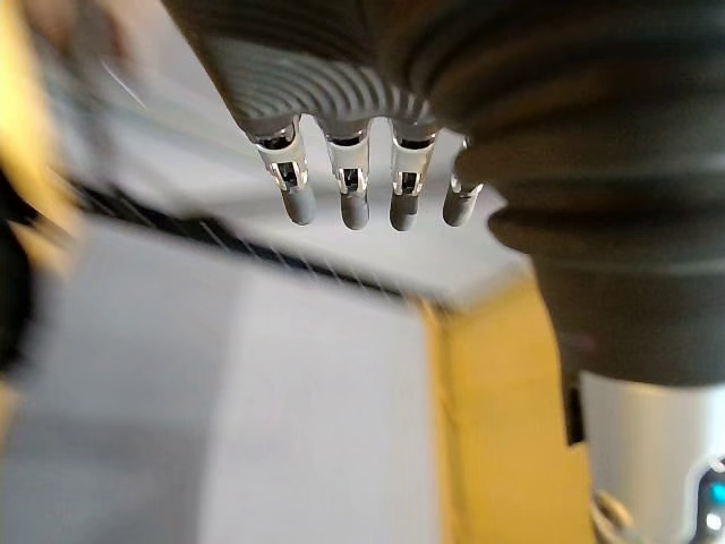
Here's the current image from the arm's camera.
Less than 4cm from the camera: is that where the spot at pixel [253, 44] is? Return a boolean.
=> False
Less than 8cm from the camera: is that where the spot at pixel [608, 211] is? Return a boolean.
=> True
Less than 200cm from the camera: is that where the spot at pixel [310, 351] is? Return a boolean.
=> True
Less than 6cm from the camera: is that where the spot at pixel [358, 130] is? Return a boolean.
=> False
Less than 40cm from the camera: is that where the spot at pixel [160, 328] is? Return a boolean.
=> False
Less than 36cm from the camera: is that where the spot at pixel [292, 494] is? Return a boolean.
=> False
